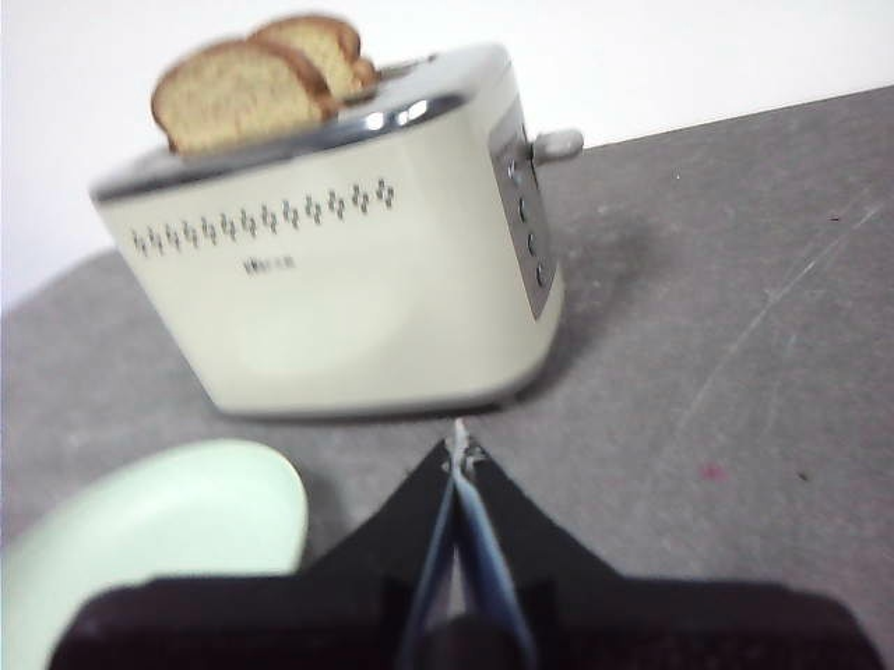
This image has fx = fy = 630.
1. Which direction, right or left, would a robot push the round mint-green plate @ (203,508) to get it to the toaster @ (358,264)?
right
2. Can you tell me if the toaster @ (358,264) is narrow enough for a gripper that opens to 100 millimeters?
no
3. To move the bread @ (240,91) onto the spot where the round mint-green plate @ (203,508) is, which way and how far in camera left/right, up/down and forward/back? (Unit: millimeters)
left 34 millimeters / down 233 millimeters / forward 34 millimeters
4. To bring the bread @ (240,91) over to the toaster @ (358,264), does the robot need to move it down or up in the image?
down
